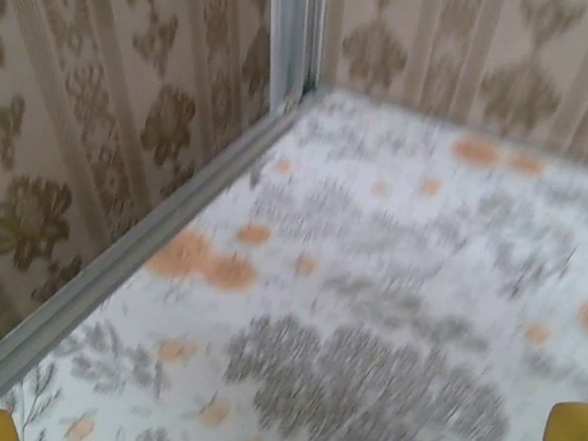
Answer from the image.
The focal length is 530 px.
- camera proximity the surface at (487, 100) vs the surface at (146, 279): surface at (146, 279)
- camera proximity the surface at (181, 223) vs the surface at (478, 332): surface at (478, 332)
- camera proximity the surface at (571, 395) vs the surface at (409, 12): surface at (571, 395)
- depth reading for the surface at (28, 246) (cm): 35
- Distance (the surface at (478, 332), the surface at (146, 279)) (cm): 21
